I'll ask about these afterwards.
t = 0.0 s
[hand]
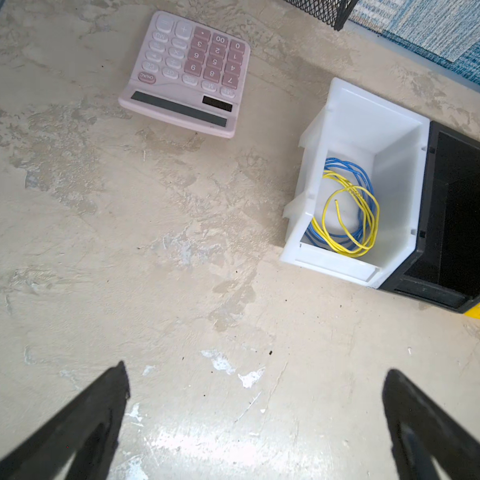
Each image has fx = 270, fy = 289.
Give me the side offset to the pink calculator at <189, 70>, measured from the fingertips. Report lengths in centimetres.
6.9 to the left
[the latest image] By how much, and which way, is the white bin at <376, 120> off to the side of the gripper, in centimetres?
14.2 to the right
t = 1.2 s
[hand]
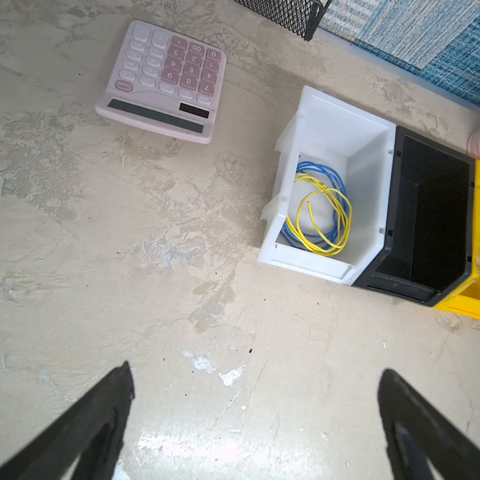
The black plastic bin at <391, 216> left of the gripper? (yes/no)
No.
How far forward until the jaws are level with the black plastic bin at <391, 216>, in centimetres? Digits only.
20.5
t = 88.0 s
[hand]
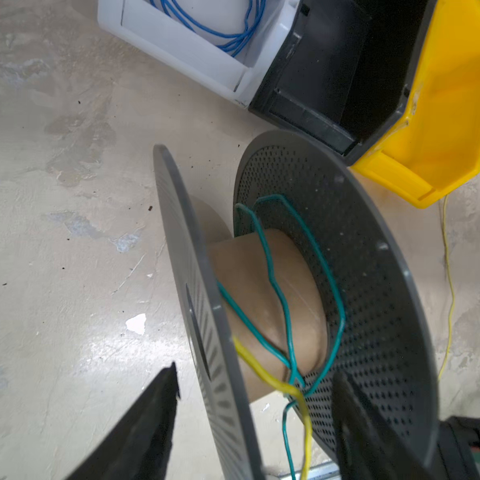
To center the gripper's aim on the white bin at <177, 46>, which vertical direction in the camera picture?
up
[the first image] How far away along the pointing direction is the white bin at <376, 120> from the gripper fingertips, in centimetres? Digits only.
26.1
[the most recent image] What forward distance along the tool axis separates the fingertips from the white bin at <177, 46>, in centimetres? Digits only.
17.4
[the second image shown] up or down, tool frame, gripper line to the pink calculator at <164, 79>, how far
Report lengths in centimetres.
9.6 up
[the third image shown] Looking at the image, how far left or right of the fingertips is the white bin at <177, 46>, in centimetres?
5.4 to the left
